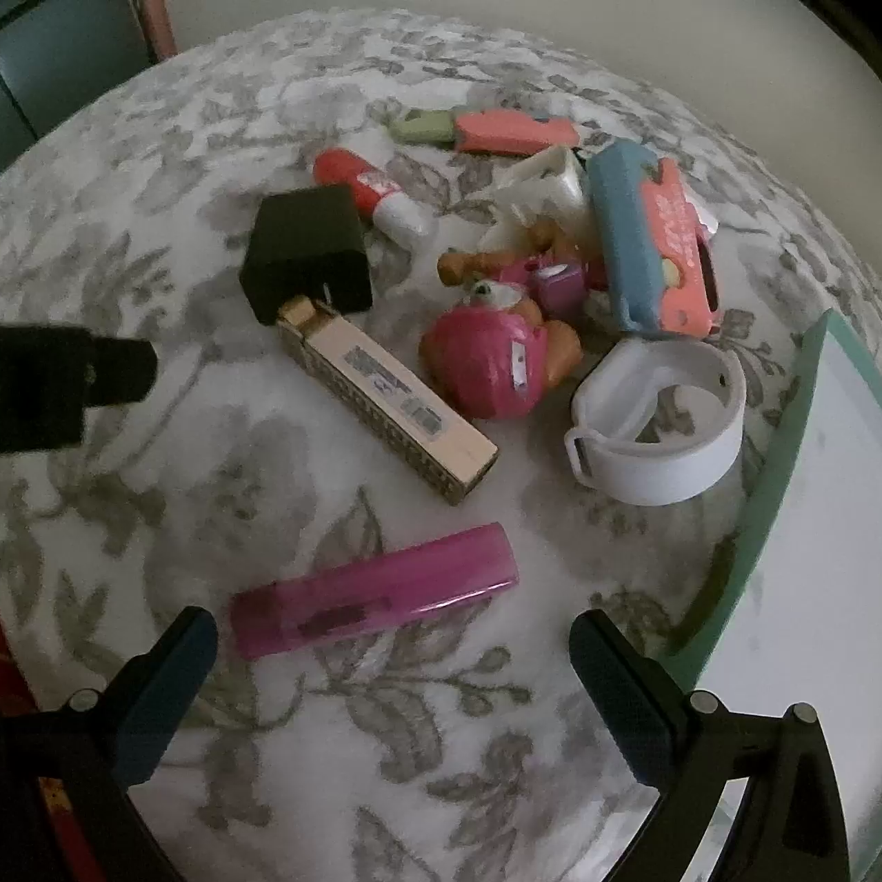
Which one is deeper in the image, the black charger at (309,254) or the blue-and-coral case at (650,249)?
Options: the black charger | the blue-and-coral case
the black charger
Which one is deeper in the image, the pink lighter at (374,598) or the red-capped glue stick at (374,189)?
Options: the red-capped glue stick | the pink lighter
the red-capped glue stick
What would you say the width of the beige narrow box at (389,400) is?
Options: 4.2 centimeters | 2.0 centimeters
2.0 centimeters
